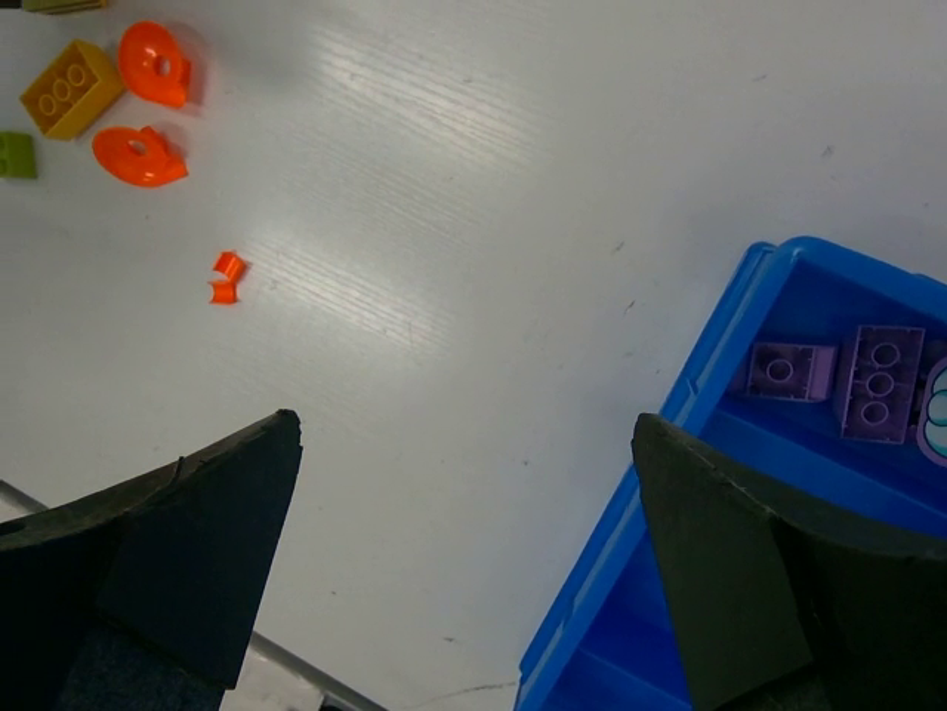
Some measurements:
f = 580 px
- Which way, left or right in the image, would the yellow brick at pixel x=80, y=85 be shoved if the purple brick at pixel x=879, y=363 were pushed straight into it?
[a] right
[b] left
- b
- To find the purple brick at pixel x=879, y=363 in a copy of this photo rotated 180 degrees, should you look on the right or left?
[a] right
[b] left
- b
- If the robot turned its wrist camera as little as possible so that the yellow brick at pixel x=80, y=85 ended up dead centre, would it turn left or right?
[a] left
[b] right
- a
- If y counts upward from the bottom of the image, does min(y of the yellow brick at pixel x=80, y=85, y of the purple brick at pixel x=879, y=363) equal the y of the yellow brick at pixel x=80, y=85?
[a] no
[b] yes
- a
